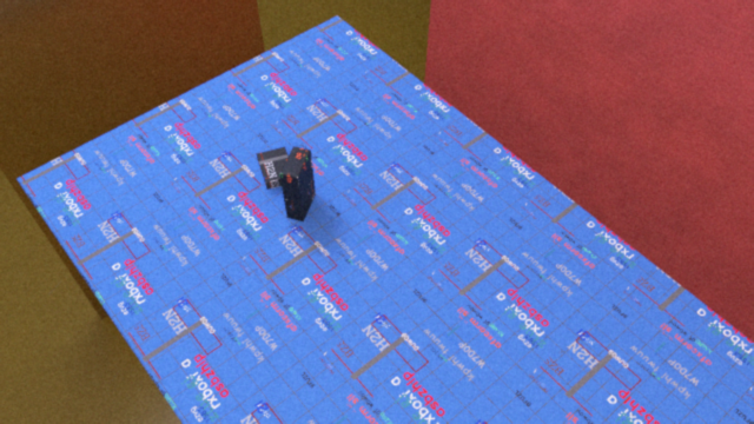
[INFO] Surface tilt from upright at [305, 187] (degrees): 0
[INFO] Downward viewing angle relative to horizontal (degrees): 53
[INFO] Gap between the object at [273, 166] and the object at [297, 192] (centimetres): 1.6
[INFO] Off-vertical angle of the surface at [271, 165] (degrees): 90
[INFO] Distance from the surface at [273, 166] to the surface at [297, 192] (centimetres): 10.3
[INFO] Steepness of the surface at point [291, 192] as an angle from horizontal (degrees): 90
